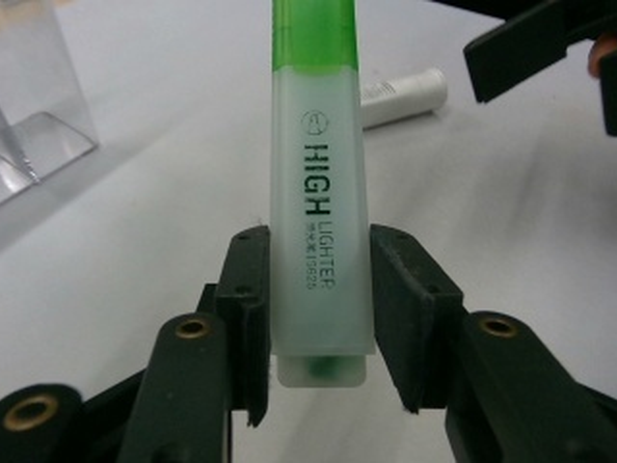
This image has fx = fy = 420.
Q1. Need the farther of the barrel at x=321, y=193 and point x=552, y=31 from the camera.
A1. point x=552, y=31

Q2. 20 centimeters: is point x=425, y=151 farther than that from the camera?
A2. Yes

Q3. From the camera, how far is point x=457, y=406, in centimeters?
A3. 7.2

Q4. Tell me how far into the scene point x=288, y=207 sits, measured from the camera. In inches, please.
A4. 3.5

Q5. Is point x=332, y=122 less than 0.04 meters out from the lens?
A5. No

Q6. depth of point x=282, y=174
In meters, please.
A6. 0.091

